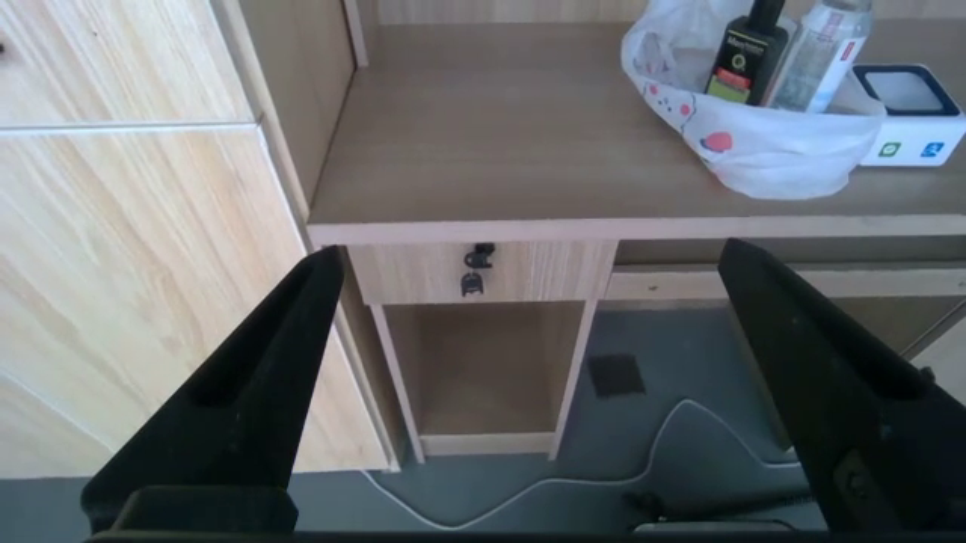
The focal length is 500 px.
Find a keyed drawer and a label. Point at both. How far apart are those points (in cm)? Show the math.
Keyed drawer: at (541, 270), depth ~ 56.8 cm
Label: at (743, 50), depth ~ 56.5 cm
Gap across the image ~ 34.7 cm
Depth gap = 56.8 - 56.5 = 0.3 cm
Distance = sqrt(gap across the image**2 + depth gap**2) = sqrt(34.7**2 + 0.3**2) = 34.7 cm
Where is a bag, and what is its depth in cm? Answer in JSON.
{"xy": [782, 156], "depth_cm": 47.8}
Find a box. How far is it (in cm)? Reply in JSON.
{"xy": [924, 128], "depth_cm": 51.8}
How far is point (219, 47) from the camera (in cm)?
35.8
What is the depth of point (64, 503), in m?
1.04
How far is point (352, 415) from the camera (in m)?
0.81
